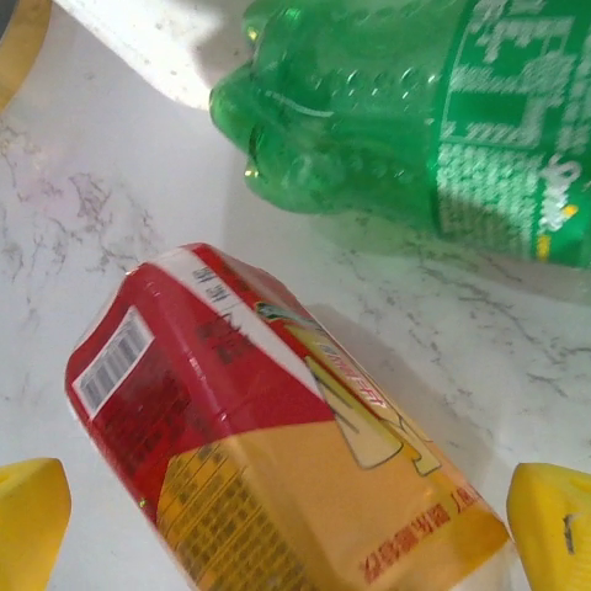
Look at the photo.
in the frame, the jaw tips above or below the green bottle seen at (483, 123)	below
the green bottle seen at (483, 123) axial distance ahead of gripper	28 millimetres
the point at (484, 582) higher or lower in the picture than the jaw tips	lower
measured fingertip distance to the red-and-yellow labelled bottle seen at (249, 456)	15 millimetres
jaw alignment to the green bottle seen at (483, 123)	right: 37 millimetres / up: 64 millimetres
